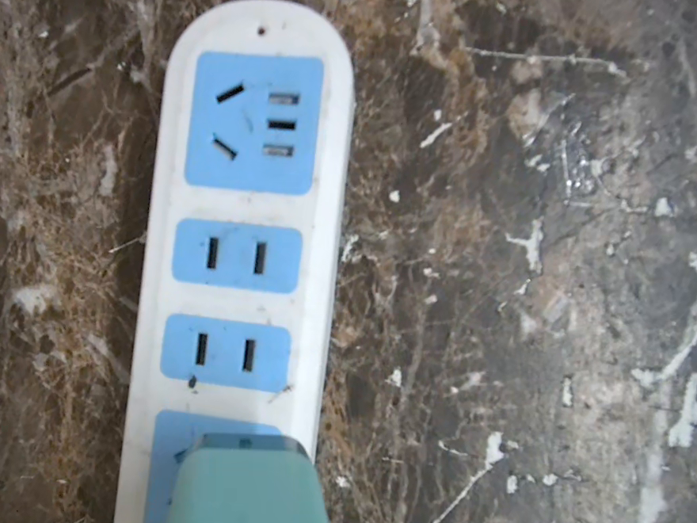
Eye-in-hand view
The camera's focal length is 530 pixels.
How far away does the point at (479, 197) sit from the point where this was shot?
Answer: 0.172 metres.
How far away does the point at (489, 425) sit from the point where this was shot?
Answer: 0.164 metres.
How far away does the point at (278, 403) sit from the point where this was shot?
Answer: 0.133 metres.
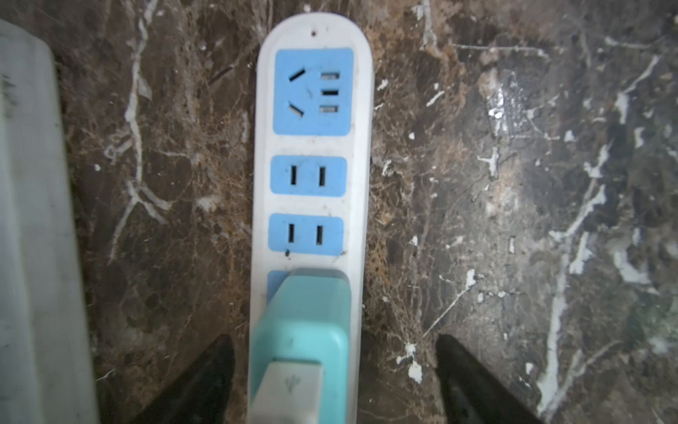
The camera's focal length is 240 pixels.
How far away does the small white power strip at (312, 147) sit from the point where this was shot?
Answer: 0.101 metres.
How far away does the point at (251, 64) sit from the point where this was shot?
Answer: 0.132 metres.
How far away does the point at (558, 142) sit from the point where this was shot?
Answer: 0.116 metres.
